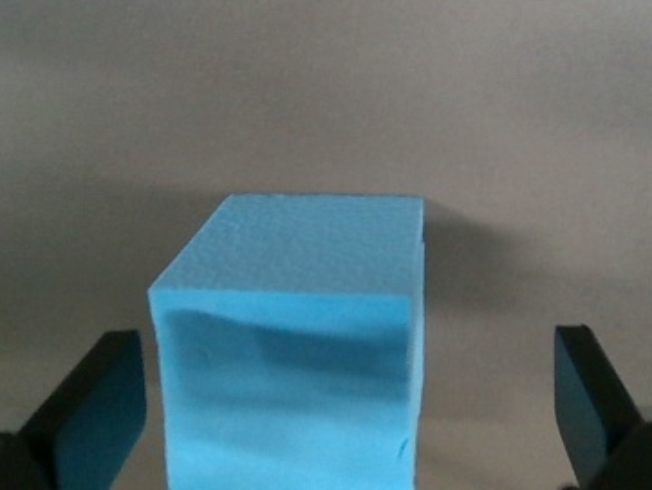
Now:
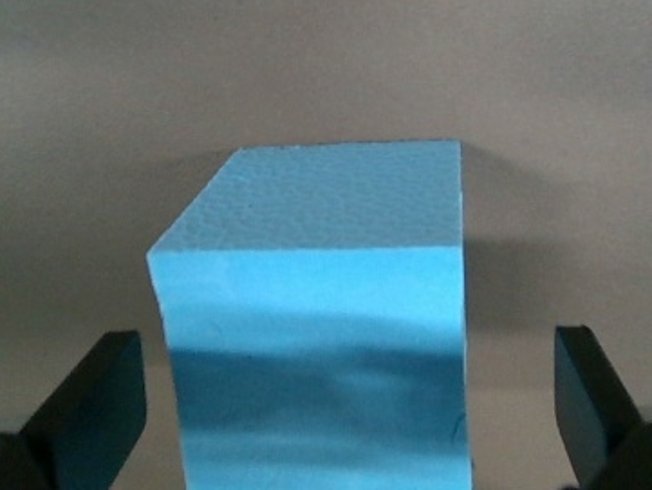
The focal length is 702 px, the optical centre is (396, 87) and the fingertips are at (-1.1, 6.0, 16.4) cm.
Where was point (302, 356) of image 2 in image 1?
[275, 383]
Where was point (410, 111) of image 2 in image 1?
[391, 156]
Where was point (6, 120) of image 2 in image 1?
[7, 136]
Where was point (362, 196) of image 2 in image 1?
[333, 246]
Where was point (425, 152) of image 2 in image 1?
[392, 207]
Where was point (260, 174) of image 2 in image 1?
[248, 221]
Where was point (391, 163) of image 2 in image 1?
[361, 217]
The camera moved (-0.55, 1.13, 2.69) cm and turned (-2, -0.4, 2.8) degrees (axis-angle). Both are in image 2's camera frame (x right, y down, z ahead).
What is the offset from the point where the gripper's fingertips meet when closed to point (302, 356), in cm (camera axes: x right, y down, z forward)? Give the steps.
In image 1: (275, 383)
Lens distortion: small
Without the rotation = (275, 383) rotated by (2, 0.4, -2.8) degrees = (295, 360)
Shift in x = 295 - 302 = -7 px, too small to triangulate
Depth ≈ 13.0 cm
Right of the camera = (x - centre x) × depth / focal length = (302 - 396) × 13.0 / 702 = -1.7 cm
Down from the camera = (y - centre y) × depth / focal length = (356 - 87) × 13.0 / 702 = 5.0 cm
From the fingertips = (right, down, depth) - fingertips = (-1.7, 5.0, 13.0) - (-1.1, 6.0, 16.4) = (-0.6, -1.0, -3.4) cm
If I closed now, would that point be between the fingertips? maybe
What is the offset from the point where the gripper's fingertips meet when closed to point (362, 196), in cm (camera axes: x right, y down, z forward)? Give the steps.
In image 1: (333, 246)
Lens distortion: small
Without the rotation = (333, 246) rotated by (2, 0.4, -2.8) degrees = (346, 223)
Shift in y = 223 - 196 = 27 px
Pixels from centre = 223 - 87 = 136 px
Depth = (focal length × move down - pixels from centre × move ahead) / shift = (702 × 1.13 - 136 × 2.69) / 27 = (793.26 - 365.84) / 27 = 427.42 / 27 = 15.8 cm
Right of the camera = (x - centre x) × depth / focal length = (362 - 396) × 15.8 / 702 = -0.8 cm
Down from the camera = (y - centre y) × depth / focal length = (196 - 87) × 15.8 / 702 = 2.5 cm
From the fingertips = (right, down, depth) - fingertips = (-0.8, 2.5, 15.8) - (-1.1, 6.0, 16.4) = (0.3, -3.5, -0.6) cm
If I closed now, would that point be between the fingertips? no
